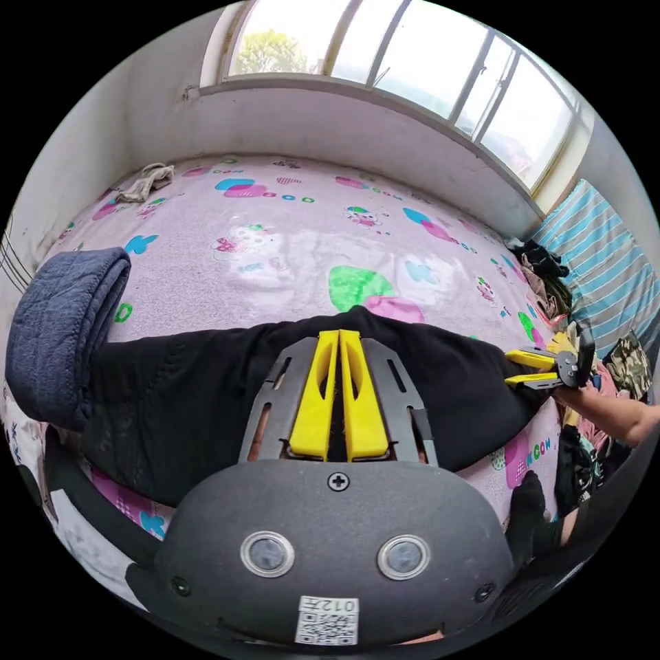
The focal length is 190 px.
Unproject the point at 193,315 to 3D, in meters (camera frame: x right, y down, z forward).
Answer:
(-0.253, -0.035, 0.295)

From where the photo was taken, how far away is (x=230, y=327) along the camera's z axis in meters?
0.302

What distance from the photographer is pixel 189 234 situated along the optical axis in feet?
1.300

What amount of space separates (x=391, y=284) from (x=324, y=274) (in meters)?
0.170

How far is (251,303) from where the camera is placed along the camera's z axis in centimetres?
33.8

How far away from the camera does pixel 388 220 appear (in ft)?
2.161

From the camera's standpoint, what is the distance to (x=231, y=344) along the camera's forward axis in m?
0.224

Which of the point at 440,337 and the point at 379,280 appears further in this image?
the point at 379,280

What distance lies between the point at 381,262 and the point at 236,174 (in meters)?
0.816

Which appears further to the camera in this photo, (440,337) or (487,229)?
(487,229)

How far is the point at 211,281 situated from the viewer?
339 millimetres

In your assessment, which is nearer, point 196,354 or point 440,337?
point 196,354

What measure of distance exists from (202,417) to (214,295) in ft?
0.781

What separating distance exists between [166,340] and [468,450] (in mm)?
481

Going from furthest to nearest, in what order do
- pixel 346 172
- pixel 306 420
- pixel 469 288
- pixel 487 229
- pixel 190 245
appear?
pixel 487 229, pixel 346 172, pixel 469 288, pixel 190 245, pixel 306 420

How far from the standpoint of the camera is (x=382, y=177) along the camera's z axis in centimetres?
105.6

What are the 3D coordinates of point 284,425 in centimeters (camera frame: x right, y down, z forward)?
(-1.9, 3.5, 6.8)

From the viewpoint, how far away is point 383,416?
0.072 meters

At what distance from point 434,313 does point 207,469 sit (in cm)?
53.1

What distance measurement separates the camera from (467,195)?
42.65 inches

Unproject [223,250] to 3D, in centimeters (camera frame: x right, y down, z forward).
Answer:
(-25.9, -20.0, 38.8)

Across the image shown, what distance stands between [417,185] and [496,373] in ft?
4.722

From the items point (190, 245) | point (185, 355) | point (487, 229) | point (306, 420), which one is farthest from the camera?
point (487, 229)
